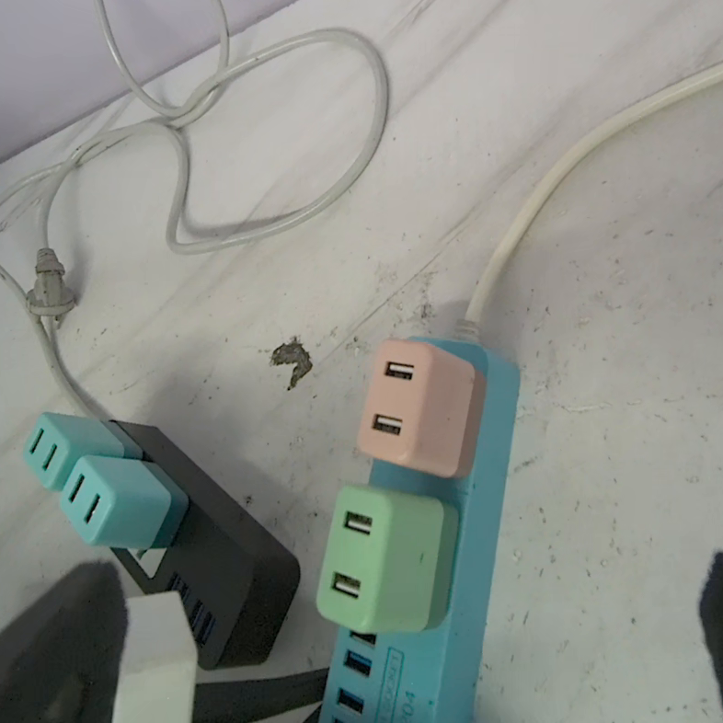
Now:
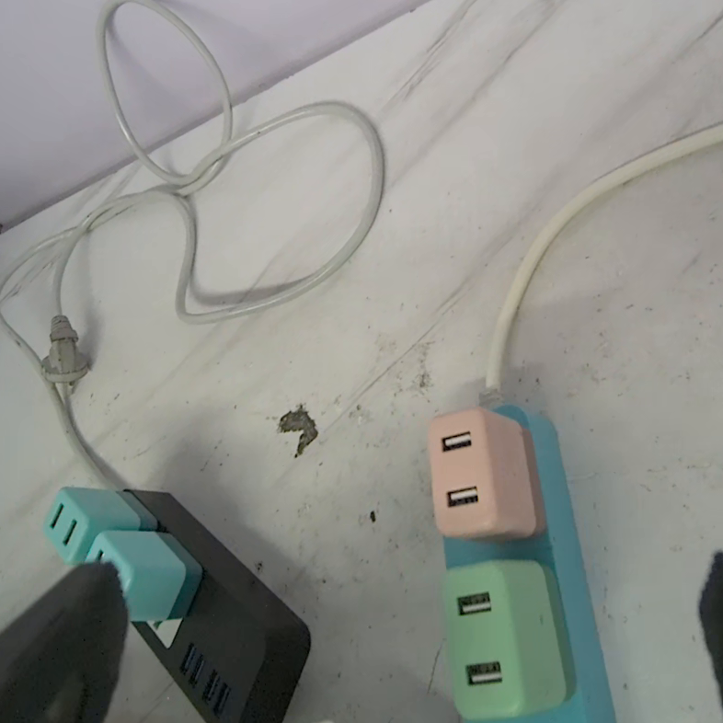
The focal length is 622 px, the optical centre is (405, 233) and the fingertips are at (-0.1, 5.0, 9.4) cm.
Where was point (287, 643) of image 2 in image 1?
[275, 574]
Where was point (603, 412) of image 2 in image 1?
[617, 341]
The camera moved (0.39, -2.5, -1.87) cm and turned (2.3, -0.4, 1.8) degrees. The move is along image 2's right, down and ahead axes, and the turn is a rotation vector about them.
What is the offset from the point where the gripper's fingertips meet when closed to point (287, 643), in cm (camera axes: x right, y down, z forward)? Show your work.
Match in image 1: (275, 574)
Lens distortion: small, but non-square pixels can throw off triangulation
Depth by eye ≈ 30.4 cm
Right of the camera ≈ -5.8 cm
Down from the camera ≈ 18.8 cm
Offset = (right, down, depth) - fingertips = (-5.8, 18.8, 30.4) - (-0.1, 5.0, 9.4) = (-5.7, 13.8, 21.0) cm
Between the fingers? no
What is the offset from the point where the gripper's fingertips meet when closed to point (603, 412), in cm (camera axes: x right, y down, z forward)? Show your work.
Match in image 1: (617, 341)
Lens distortion: small, but non-square pixels can throw off triangulation
Depth by eye ≈ 28.0 cm
Right of the camera ≈ 8.9 cm
Down from the camera ≈ 7.6 cm
Offset = (right, down, depth) - fingertips = (8.9, 7.6, 28.0) - (-0.1, 5.0, 9.4) = (9.0, 2.6, 18.6) cm
Between the fingers? no
